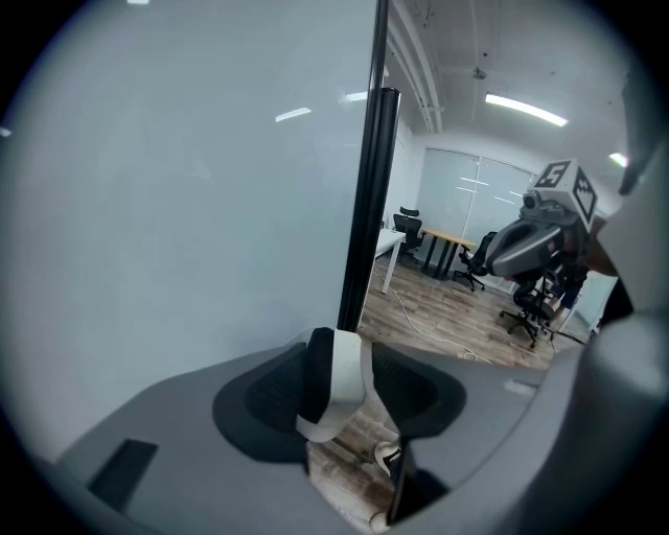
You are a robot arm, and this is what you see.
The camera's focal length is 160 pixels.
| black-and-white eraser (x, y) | column 340, row 381 |
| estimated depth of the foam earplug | Not in this picture |
